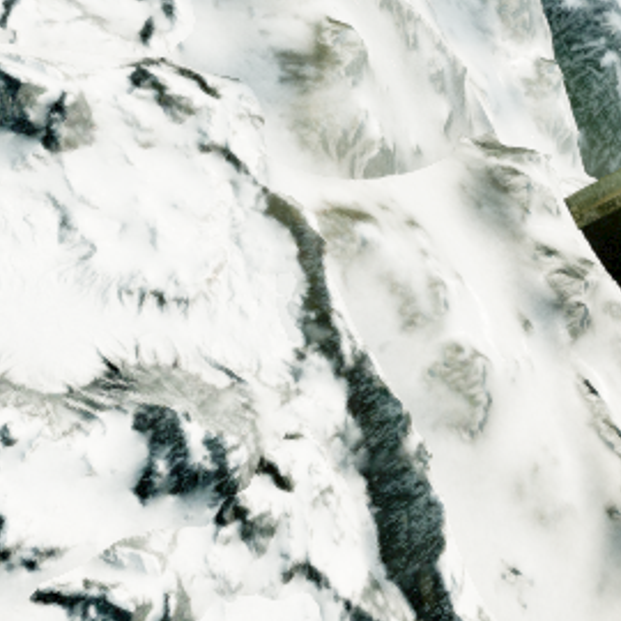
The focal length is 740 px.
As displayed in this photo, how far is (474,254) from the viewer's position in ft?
21.1

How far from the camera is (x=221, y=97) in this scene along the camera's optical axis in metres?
4.76

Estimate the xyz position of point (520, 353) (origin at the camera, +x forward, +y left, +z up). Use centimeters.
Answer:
(605, -176, -33)

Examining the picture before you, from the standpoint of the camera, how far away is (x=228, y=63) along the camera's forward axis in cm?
508

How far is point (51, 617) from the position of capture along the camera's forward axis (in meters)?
2.94

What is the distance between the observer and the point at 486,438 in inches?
211

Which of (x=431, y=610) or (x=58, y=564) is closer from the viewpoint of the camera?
(x=58, y=564)

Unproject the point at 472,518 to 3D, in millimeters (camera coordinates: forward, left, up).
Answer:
(5066, -1104, -1337)

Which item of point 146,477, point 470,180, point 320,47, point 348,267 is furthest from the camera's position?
point 470,180

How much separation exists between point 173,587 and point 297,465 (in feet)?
3.14

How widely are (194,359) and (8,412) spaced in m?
1.10

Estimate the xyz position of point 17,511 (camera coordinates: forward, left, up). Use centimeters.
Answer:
(296, 101, -67)

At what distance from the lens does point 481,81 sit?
8.55 metres

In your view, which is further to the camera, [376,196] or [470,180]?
[470,180]

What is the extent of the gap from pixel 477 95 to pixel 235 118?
4455mm

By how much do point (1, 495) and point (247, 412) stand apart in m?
1.29

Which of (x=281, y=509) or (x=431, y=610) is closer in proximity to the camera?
(x=281, y=509)

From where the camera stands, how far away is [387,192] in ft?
19.4

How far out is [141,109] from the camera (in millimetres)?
4213

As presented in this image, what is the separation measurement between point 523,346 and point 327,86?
2695 millimetres

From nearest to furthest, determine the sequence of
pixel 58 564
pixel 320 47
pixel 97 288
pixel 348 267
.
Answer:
1. pixel 58 564
2. pixel 97 288
3. pixel 348 267
4. pixel 320 47

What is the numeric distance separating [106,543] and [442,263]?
133 inches

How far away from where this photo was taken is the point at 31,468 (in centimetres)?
305
